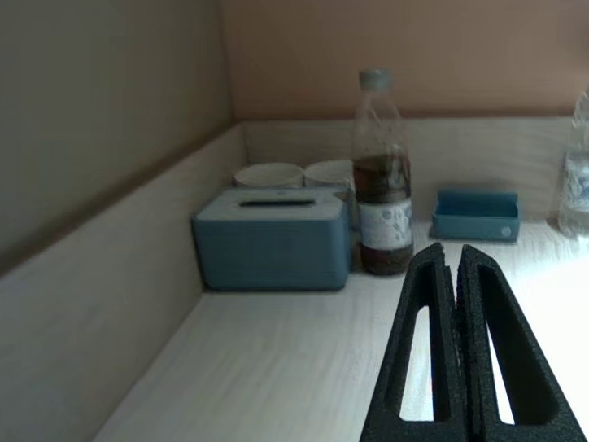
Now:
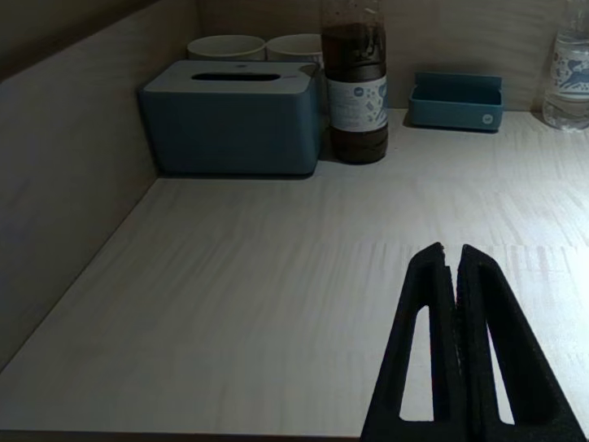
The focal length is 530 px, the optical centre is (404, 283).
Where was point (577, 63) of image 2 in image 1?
[587, 180]
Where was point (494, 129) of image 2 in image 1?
[512, 239]
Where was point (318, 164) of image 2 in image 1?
[349, 278]
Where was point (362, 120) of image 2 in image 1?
[389, 239]
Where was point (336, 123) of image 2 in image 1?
[366, 241]
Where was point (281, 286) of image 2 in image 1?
[315, 396]
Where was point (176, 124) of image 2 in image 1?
[223, 246]
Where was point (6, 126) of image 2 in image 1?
[84, 260]
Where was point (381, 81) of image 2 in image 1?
[407, 204]
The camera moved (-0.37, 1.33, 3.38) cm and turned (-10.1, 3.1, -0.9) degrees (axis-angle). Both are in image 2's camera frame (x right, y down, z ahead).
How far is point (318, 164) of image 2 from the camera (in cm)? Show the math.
In image 1: (349, 278)
Lens distortion: small
Corrected for the turn = (349, 278) rotated by (10.1, -3.1, 0.9) degrees = (319, 182)
Shift in y = 182 - 164 = 18 px
Pixels from centre = 182 - 283 = -101 px
Depth = (focal length * move down - pixels from centre * move ahead) / shift = (530 * 1.33 - (-101) * 3.38) / 18 = (704.9 - (-341.38)) / 18 = 1046.28 / 18 = 58.1 cm
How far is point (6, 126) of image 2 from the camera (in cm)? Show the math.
In image 1: (84, 260)
Lens distortion: small
Corrected for the turn = (84, 260) rotated by (10.1, -3.1, 0.9) degrees = (36, 156)
Shift in x = 36 - 6 = 30 px
Pixels from centre = 36 - 404 = -368 px
Depth = (focal length * move right - pixels from centre * move ahead) / shift = (530 * (-0.37) - (-368) * 3.38) / 30 = (-196.1 - (-1243.84)) / 30 = 1047.74 / 30 = 34.9 cm
